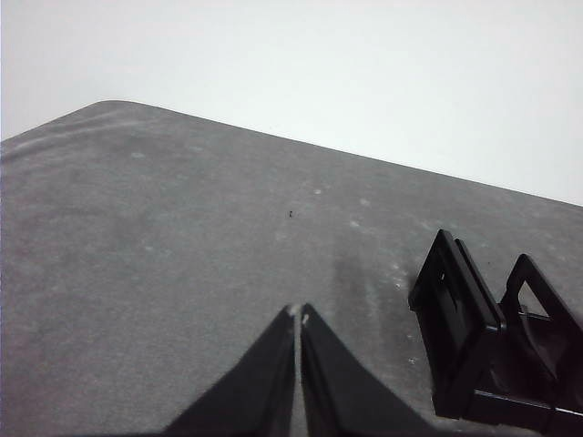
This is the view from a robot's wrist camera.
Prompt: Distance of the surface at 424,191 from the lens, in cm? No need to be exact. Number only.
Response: 64

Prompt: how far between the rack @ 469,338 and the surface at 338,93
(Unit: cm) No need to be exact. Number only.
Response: 51

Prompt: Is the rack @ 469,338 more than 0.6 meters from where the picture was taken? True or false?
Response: False.

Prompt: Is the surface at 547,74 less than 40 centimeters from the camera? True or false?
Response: False.

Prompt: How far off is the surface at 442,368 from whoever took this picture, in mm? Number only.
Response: 296

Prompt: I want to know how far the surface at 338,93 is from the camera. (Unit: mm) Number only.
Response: 680

